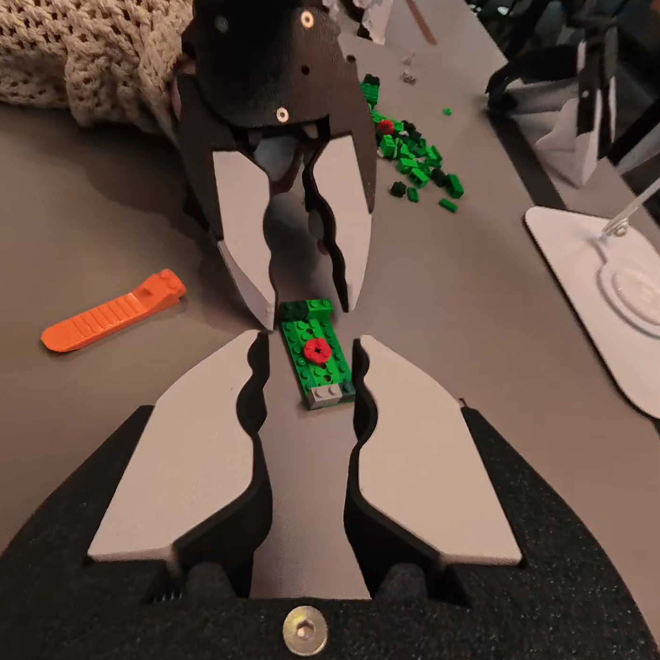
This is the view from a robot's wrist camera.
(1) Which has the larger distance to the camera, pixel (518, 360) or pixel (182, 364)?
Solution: pixel (518, 360)
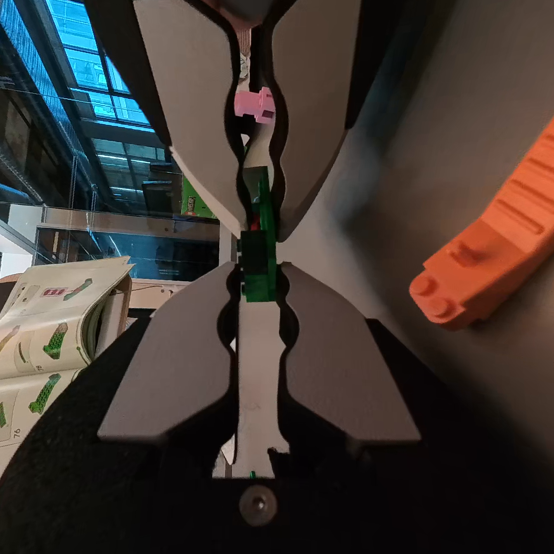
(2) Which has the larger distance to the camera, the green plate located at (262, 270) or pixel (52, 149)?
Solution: pixel (52, 149)
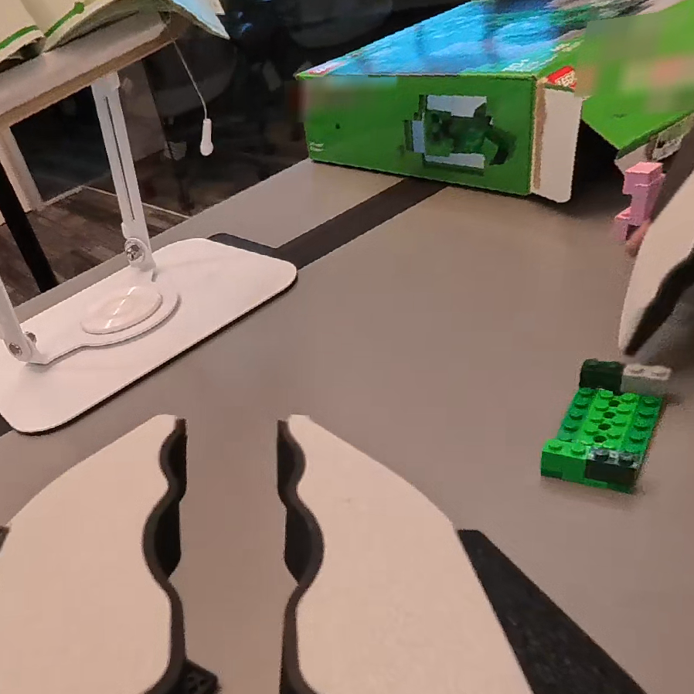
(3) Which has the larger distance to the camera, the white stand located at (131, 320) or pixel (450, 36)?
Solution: pixel (450, 36)
